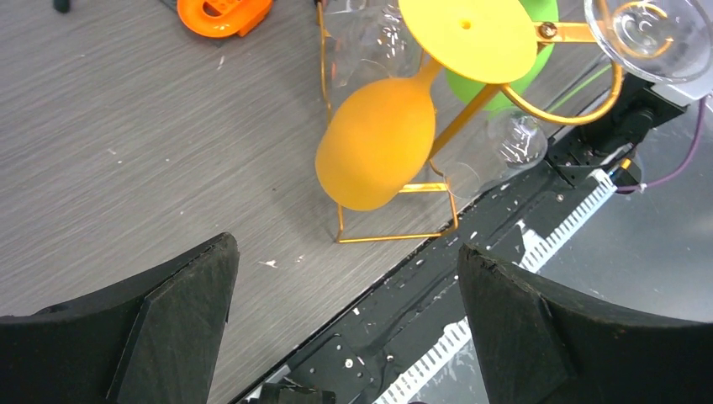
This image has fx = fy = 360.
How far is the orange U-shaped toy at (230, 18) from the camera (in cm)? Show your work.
Real size ≈ 11.1 cm
Edge pixels: (181, 18), (263, 18)
Size in the image = 263 − 181 = 82 px
Depth = focal length × real size ÷ size in the image = 360 × 11.1 ÷ 82 = 48.7 cm
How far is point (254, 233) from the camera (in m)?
0.460
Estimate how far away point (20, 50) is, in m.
0.467
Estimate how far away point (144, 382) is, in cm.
8.2
